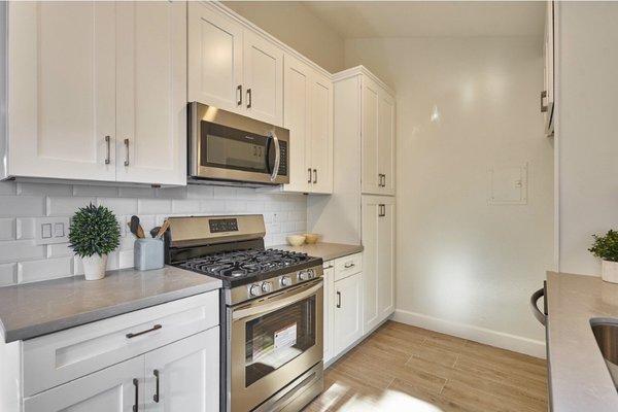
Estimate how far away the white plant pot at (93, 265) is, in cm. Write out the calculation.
Edge pixels: (95, 254), (95, 280)
Actual size ≈ 12.1 cm
Size in the image = 280 - 254 = 26 px
Focal length ≈ 310 px
Depth = focal length · actual size / size in the image = 310 · 12.1 / 26 = 144.3 cm
